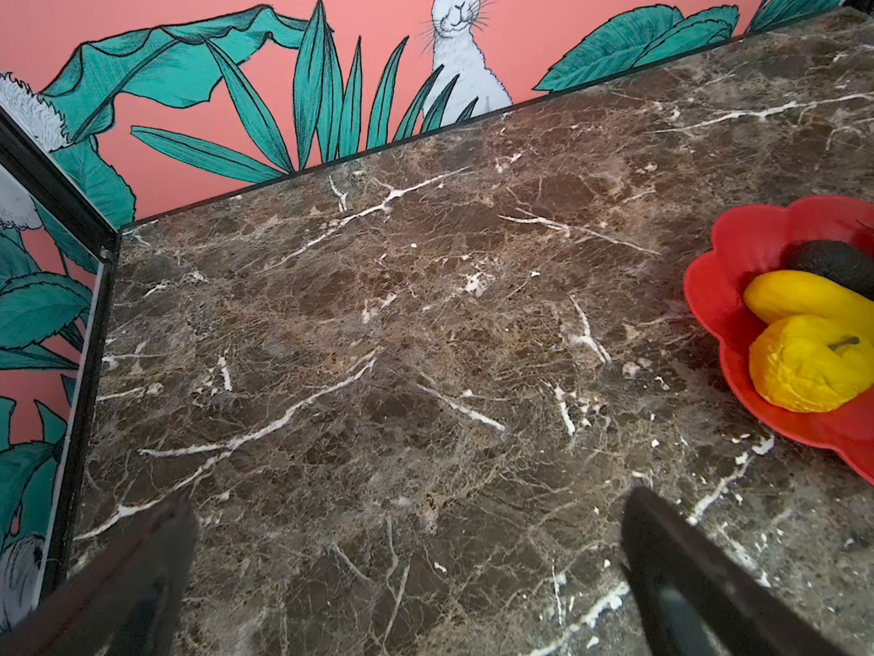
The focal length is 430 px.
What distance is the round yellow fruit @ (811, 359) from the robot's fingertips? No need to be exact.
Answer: 353 mm
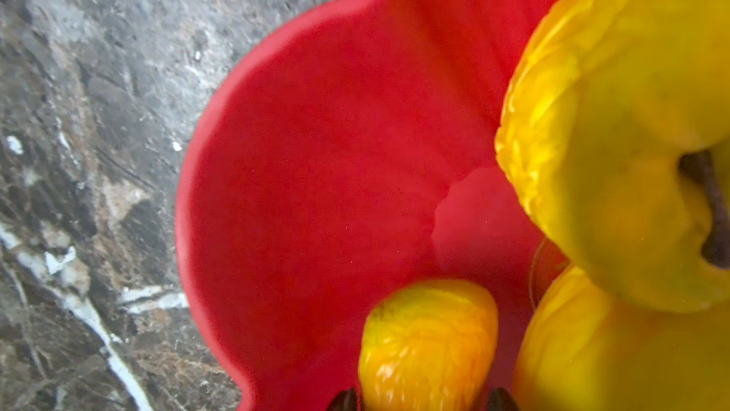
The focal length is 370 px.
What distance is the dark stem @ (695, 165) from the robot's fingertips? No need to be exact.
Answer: 80 mm
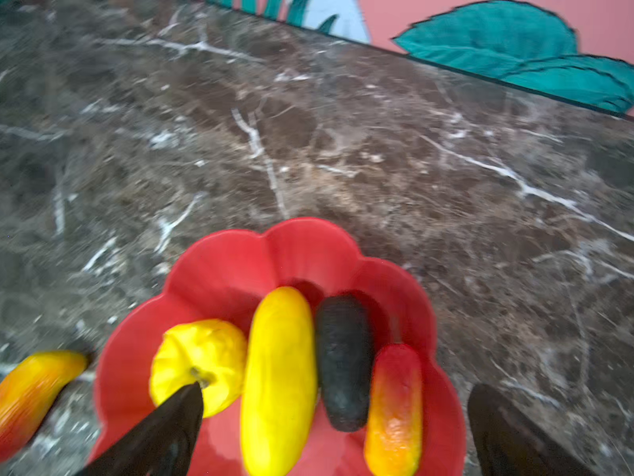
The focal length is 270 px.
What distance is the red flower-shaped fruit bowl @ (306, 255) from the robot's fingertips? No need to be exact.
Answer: 156 mm
